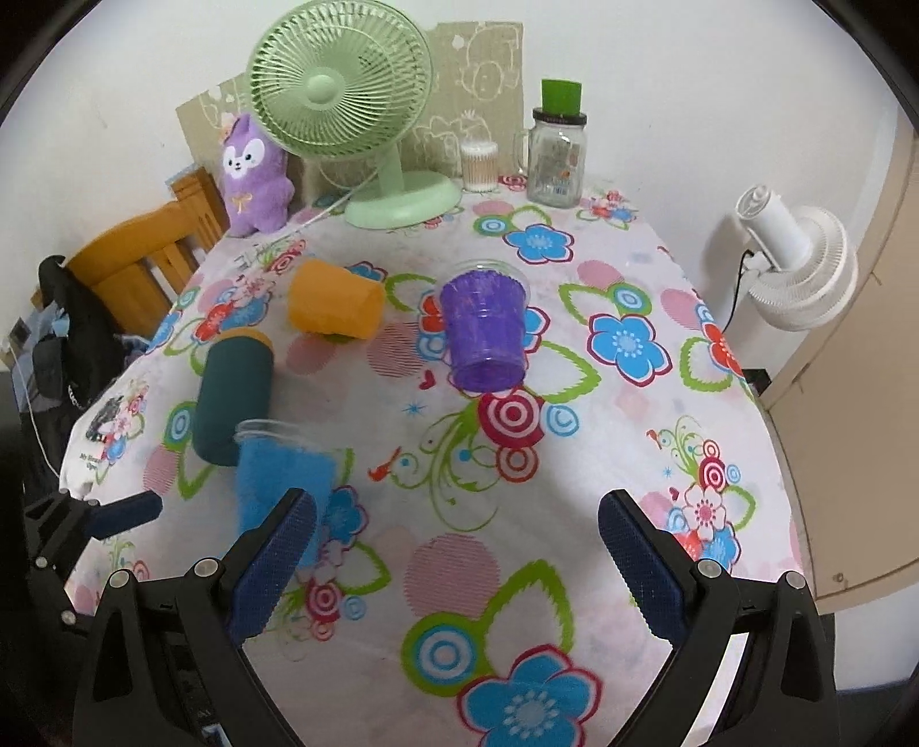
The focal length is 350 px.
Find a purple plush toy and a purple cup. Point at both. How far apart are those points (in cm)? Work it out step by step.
Purple plush toy: pixel (255, 176), depth ≈ 40.3 cm
Purple cup: pixel (489, 331), depth ≈ 23.3 cm
Gap in the image plane ≈ 44.1 cm
Depth gap = 40.3 - 23.3 = 17.0 cm
Distance = √(gap in the image plane² + depth gap²) = √(44.1² + 17.0²) = 47.3 cm
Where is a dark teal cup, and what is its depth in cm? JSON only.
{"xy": [233, 391], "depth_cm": 23.0}
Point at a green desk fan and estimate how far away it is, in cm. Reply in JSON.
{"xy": [367, 115], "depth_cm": 27.4}
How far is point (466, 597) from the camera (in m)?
0.189
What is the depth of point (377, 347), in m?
0.307
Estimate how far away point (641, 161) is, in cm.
47.4
